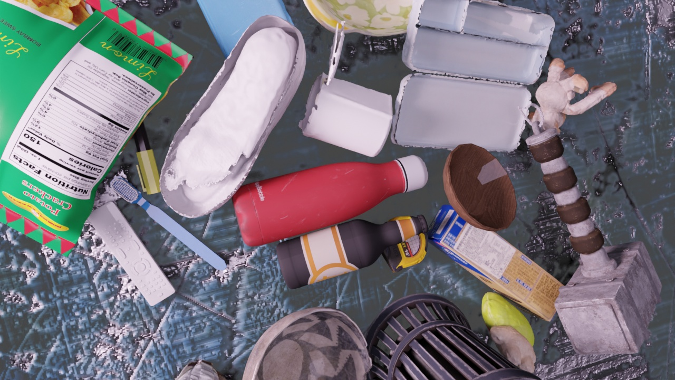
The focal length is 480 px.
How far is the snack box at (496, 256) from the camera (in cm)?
65.7
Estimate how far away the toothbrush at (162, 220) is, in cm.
57.2
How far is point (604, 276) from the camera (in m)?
0.60
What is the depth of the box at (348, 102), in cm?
55.1
